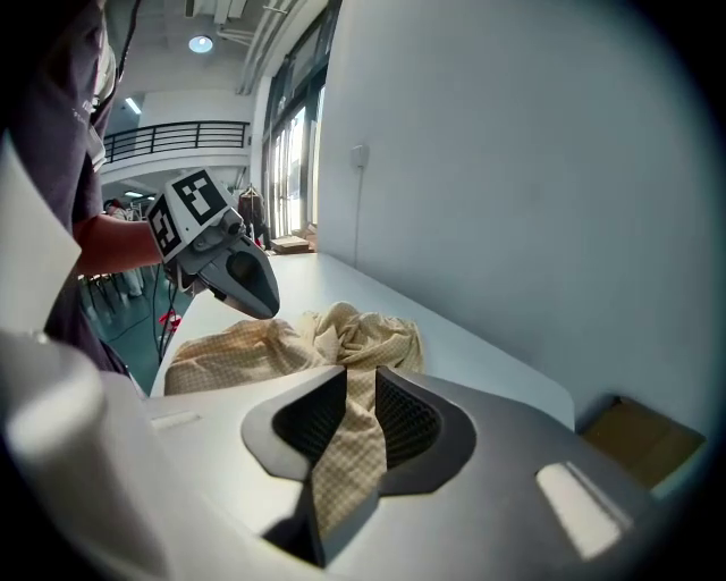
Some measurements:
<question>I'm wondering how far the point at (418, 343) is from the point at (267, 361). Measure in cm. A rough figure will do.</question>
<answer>Around 24 cm.</answer>
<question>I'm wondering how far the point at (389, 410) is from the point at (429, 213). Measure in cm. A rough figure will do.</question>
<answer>Around 53 cm.</answer>
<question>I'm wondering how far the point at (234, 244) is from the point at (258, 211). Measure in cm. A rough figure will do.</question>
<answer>Around 358 cm.</answer>
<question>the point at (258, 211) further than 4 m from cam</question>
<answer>No.</answer>
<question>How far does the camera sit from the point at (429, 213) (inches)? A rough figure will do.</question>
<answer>Around 19 in.</answer>
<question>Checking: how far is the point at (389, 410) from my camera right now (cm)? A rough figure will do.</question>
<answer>Around 9 cm.</answer>
